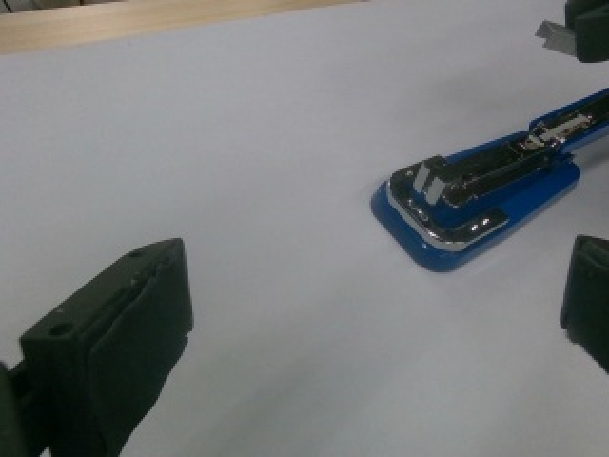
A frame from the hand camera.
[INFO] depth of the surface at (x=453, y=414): 153 mm
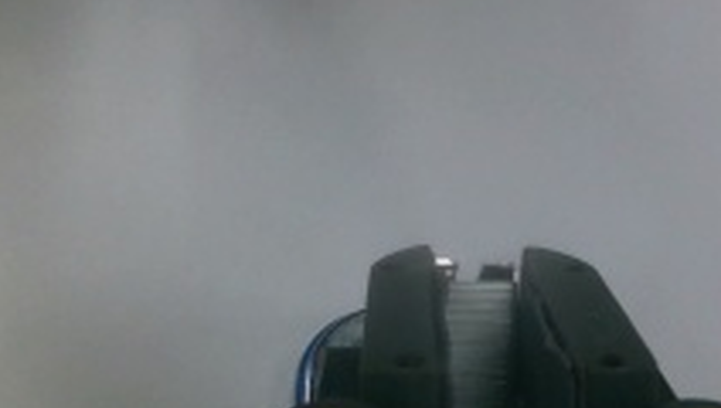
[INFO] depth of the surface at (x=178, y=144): 180 mm
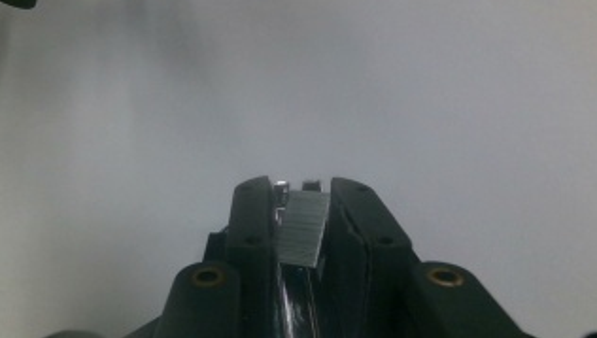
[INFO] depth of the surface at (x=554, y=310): 146 mm
